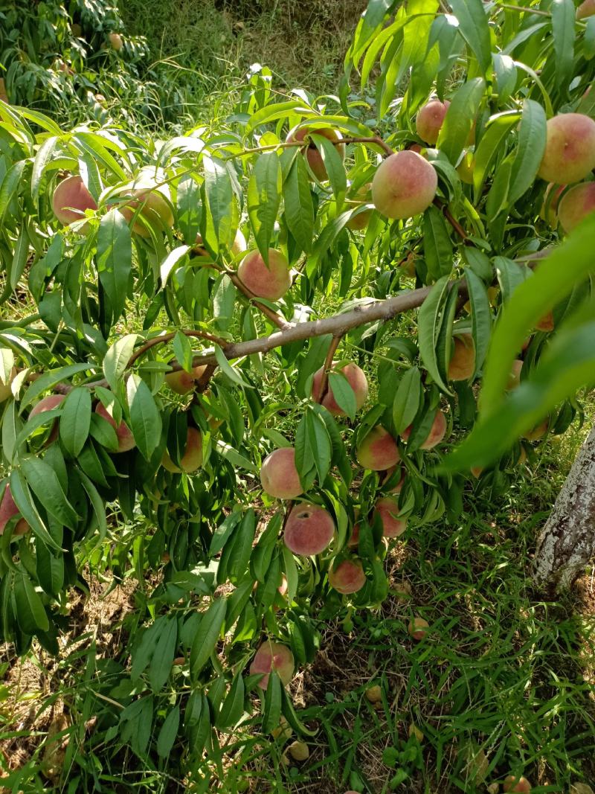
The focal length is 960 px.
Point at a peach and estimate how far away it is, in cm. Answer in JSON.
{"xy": [404, 185], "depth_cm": 98.5}
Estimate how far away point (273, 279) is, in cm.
110.4
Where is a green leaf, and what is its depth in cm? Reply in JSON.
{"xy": [264, 199], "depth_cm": 98.2}
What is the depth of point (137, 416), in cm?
98.0
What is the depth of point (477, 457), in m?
0.450
